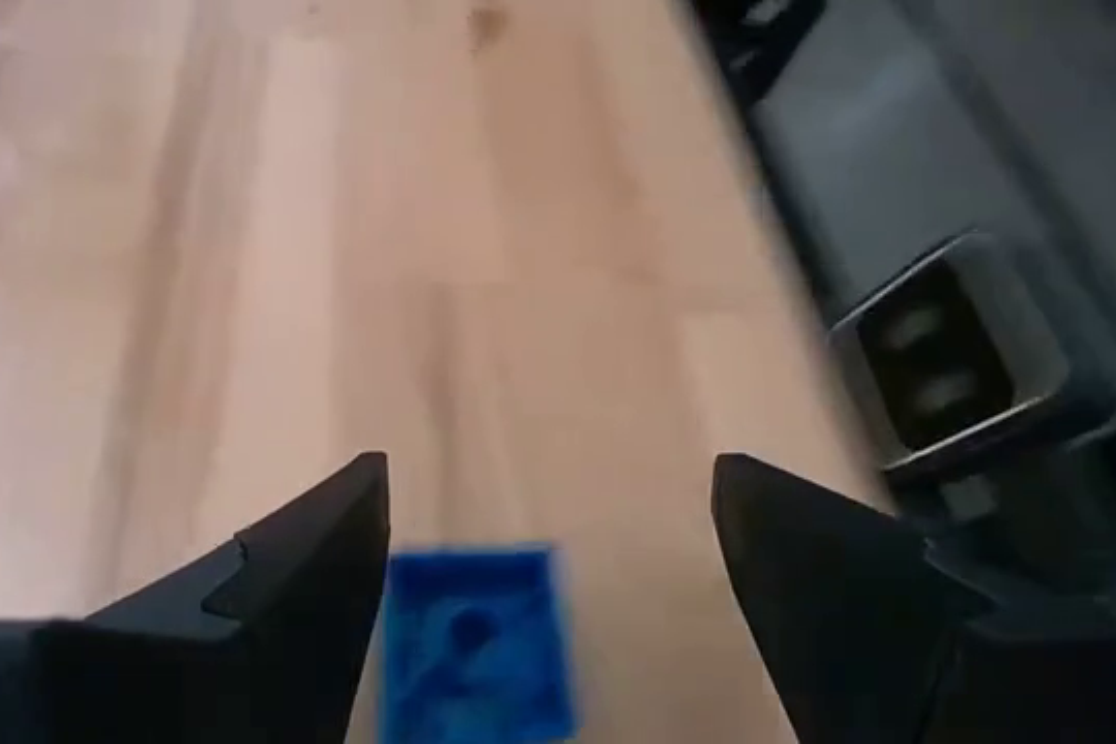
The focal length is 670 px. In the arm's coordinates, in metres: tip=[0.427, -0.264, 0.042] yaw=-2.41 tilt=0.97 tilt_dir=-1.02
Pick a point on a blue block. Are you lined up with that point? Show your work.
Blue block: at (472, 641)
Spot straight below the gripper: (490, 568)
Gap right in the image ≈ -0.003 m
Gap up in the image ≈ -0.014 m
Image right, in the arm's axes = (cos(yaw), sin(yaw)) = (cos(-2.41), sin(-2.41)) = (-0.744, -0.668)
Image up, in the arm's axes = (-sin(yaw), cos(yaw)) = (0.668, -0.744)
Move = gap right × image right + gap up × image up = -0.003 × (-0.744, -0.668) + (-0.014) × (0.668, -0.744) = (-0.007, 0.012) m
Target = tip + move = (0.427, -0.264) + (-0.007, 0.012) = (0.420, -0.252) m
Distance to move = √((-0.007)² + 0.012²) = 0.014 m
Lined up (within 0.02 m)? 0.014 < 0.02, so yes
